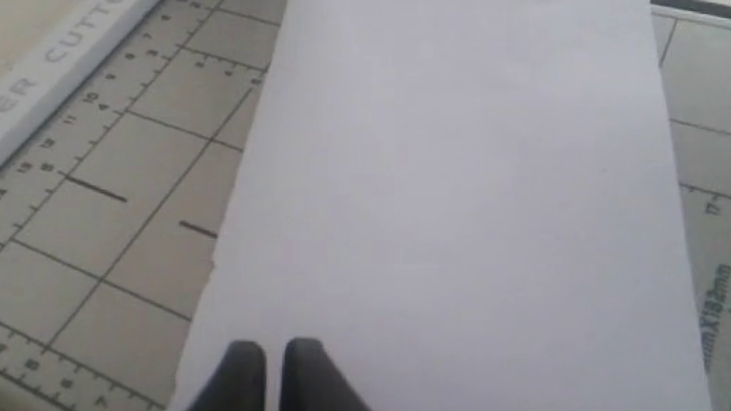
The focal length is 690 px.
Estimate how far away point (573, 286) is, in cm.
14.5
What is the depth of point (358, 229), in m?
0.160
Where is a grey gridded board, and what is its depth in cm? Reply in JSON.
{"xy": [55, 292], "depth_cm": 16.4}
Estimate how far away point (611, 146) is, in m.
0.166
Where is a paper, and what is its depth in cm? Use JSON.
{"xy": [455, 206], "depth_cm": 16.0}
